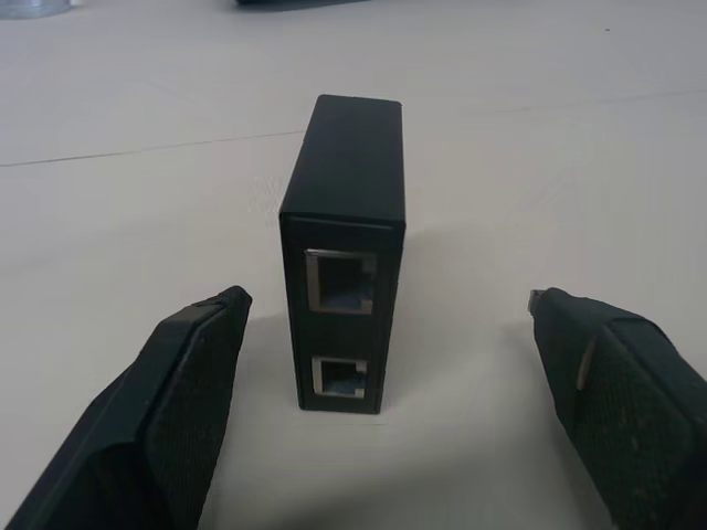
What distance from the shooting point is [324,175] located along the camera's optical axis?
0.249 ft

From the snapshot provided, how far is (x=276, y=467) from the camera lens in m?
0.088

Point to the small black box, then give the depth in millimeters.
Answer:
[345,248], 69 millimeters

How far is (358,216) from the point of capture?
2.61 inches

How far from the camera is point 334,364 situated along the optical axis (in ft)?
0.279

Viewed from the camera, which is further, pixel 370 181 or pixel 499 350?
pixel 499 350

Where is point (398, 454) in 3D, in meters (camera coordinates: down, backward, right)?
(0.039, -0.091, 0.009)

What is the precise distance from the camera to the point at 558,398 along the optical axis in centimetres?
8.2

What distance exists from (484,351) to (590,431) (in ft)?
0.119

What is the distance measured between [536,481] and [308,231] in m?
0.067

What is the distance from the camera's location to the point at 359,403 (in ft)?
0.304

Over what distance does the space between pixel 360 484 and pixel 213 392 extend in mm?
35

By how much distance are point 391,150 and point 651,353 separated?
5.5 cm

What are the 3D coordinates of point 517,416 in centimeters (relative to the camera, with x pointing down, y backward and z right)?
(3.3, -9.5, 3.6)

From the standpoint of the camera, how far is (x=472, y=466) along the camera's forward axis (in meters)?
0.088

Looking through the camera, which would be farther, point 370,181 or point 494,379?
point 494,379

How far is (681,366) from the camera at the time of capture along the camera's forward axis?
0.061m
